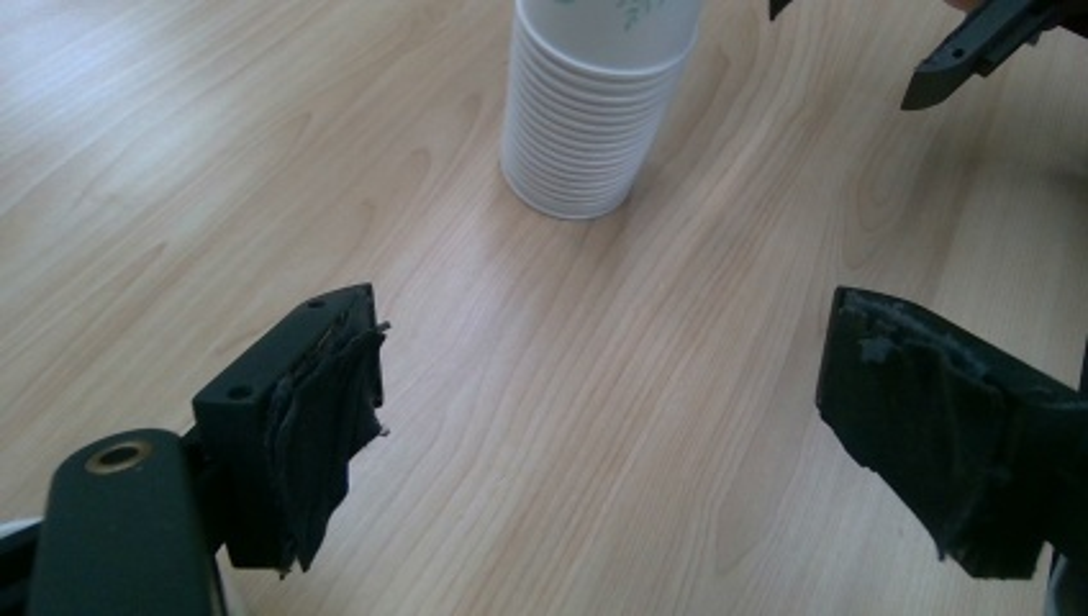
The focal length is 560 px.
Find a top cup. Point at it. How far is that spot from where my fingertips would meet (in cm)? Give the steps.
Where the fingertips would meet: at (593, 317), depth ≈ 11.2 cm
Top cup: at (622, 39), depth ≈ 19.2 cm
Forward = object depth − fingertip depth = 19.2 − 11.2 = 8.0 cm
Right of the fingertips ≈ 1.7 cm
Down from the fingertips ≈ -9.5 cm
Total distance = √(forward² + right² + down²) = √(8.0² + 1.7² + (-9.5)²) = 12.5 cm
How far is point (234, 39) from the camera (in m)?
0.310
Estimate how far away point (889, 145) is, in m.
0.337
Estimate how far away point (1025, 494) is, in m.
0.065
